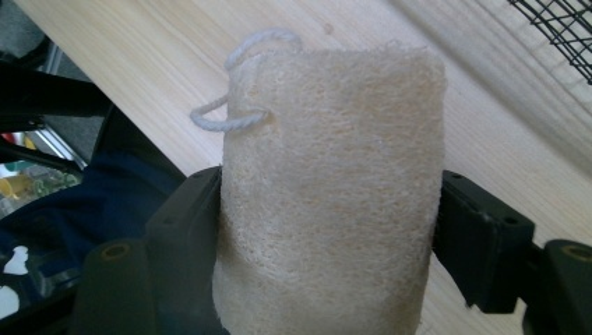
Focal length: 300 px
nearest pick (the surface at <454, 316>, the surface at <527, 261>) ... the surface at <527, 261>
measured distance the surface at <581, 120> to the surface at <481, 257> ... 133 mm
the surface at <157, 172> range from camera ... 331 mm
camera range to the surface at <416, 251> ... 73 mm
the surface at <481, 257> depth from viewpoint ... 71 mm
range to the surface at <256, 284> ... 75 mm
